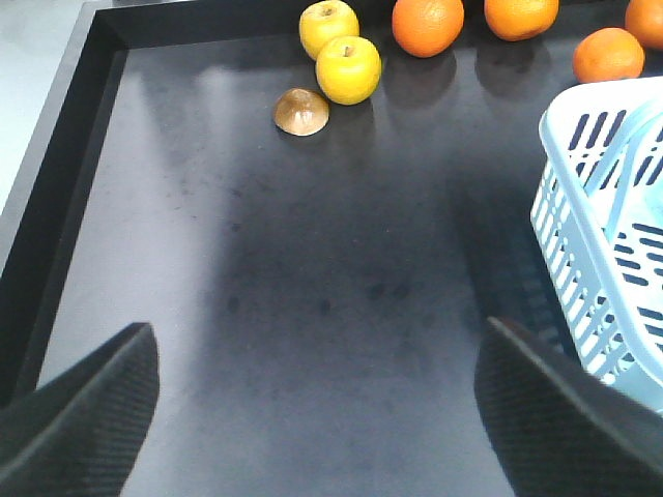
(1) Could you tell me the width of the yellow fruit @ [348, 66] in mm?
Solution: 77
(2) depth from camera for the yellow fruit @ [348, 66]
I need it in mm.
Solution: 606
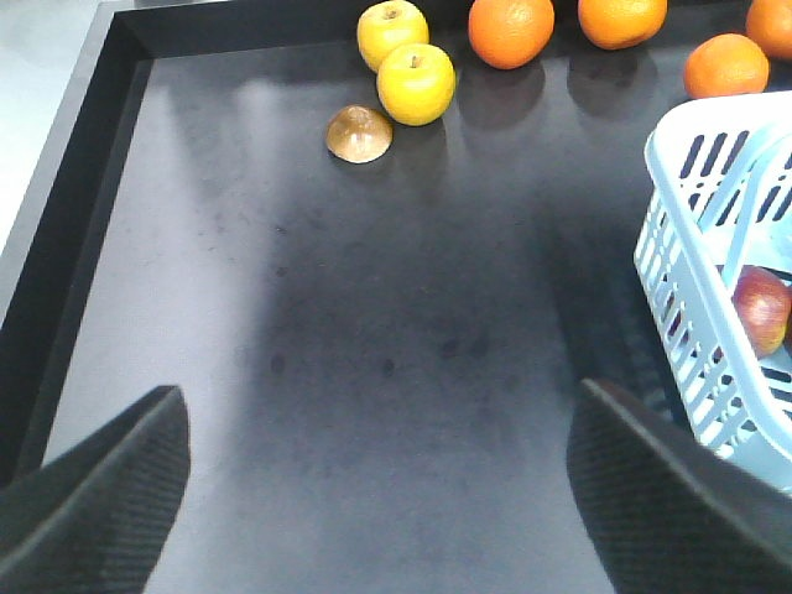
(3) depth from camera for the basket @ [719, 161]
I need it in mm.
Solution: 470
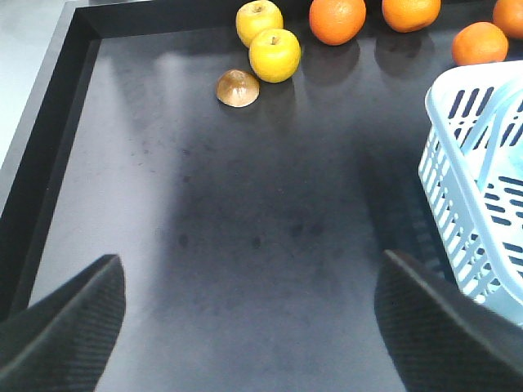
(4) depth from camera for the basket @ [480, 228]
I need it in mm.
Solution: 344
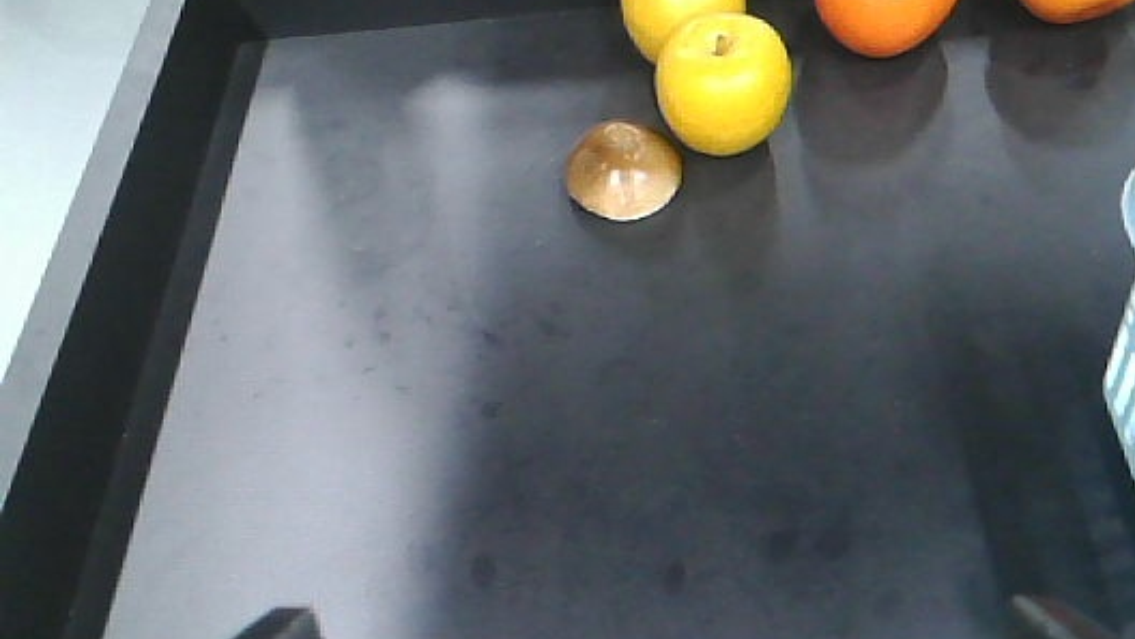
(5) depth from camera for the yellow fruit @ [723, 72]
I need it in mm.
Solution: 607
